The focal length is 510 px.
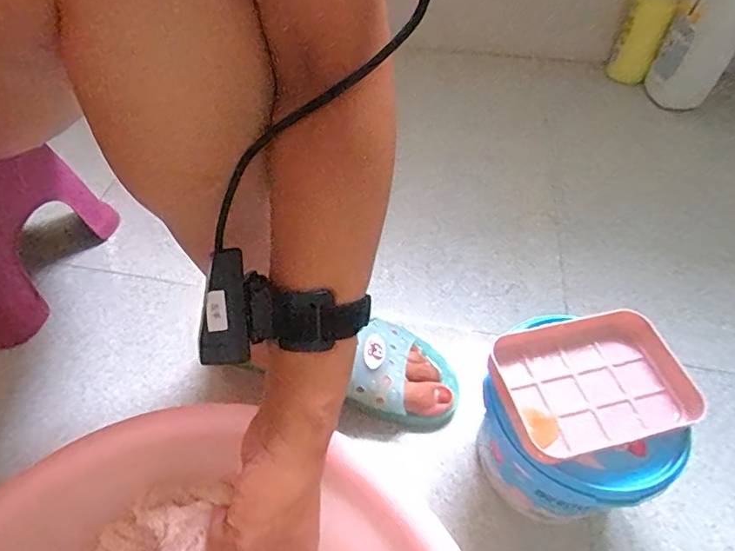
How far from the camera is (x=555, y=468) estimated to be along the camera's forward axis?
13.79 inches

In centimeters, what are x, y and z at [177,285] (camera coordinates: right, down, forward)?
(-21.9, 1.1, 57.7)

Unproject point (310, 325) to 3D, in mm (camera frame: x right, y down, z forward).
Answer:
(-34, 29, 306)

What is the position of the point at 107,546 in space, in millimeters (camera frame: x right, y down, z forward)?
(-179, 184, 355)

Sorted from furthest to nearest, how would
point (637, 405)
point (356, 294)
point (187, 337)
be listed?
point (187, 337)
point (637, 405)
point (356, 294)

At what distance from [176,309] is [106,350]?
8.0 centimetres

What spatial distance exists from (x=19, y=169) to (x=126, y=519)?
387 mm

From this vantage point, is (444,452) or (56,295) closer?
(444,452)

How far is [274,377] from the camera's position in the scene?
1.014ft

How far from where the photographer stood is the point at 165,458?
373mm

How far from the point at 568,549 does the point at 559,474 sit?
127 millimetres

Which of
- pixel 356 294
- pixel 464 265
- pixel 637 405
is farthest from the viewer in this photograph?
pixel 464 265

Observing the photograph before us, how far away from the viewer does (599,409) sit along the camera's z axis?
0.374 m

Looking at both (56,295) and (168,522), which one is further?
(56,295)

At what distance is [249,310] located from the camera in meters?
0.308

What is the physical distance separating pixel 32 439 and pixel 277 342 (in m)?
0.334

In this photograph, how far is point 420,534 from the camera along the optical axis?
1.072ft

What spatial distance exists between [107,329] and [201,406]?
237 mm

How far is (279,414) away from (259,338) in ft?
0.154

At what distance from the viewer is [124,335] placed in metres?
0.542

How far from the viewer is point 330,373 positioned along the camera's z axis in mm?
307

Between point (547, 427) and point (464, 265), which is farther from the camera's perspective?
point (464, 265)

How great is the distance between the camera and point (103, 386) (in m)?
0.506
